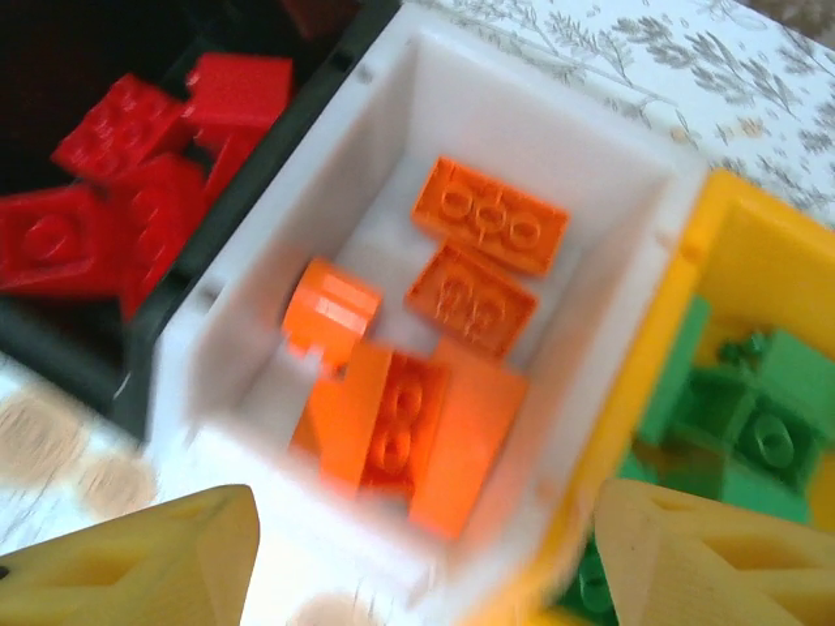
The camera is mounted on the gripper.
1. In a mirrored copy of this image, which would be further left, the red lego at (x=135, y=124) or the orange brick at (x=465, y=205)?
The orange brick.
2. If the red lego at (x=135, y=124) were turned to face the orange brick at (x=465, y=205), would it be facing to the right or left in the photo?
Right.
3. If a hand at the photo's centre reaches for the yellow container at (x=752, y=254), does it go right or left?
Right.
